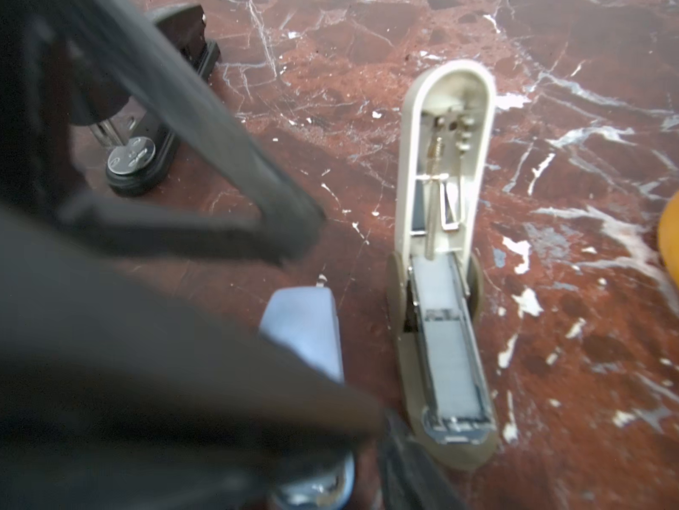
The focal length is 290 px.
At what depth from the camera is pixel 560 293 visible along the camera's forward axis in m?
0.126

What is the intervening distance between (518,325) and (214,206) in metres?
0.148

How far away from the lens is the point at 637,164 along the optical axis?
0.521 feet

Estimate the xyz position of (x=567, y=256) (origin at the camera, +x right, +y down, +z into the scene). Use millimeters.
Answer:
(95, 1, 134)

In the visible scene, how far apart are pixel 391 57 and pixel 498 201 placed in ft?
0.446

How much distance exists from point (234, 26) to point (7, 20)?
26.9cm

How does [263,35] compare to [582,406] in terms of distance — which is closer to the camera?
[582,406]

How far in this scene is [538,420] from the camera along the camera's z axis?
103 millimetres

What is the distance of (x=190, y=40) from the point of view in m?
0.196

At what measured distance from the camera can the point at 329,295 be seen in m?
0.104

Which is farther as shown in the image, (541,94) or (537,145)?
(541,94)

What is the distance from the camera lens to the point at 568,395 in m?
0.107

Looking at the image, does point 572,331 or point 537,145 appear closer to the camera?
point 572,331

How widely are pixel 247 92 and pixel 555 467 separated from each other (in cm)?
24.2

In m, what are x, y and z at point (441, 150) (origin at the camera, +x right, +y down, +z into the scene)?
(0.031, -0.030, 0.095)

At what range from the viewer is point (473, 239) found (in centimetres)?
13.8

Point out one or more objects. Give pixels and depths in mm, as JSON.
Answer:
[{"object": "black stapler", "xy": [131, 157], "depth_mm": 155}]

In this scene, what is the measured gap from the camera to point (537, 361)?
113 millimetres
